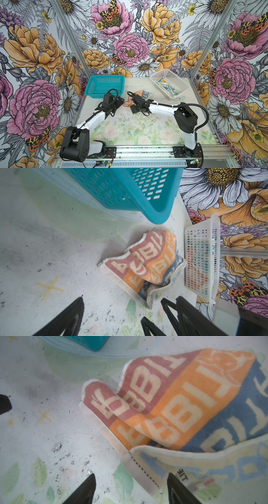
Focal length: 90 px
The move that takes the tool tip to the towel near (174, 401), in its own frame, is 5.6 centimetres right, 5.7 centimetres up and 5.8 centimetres forward.
